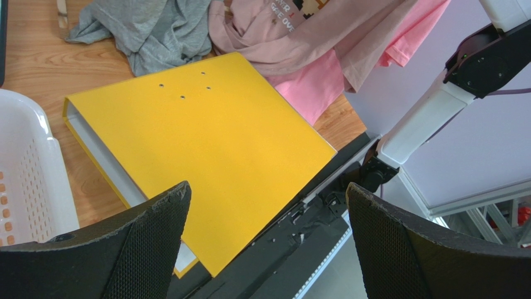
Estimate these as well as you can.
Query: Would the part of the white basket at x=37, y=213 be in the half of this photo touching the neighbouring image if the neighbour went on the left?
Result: Yes.
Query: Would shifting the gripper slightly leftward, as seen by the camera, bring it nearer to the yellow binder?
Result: Yes.
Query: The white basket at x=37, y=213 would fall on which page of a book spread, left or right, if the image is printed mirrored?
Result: Right.
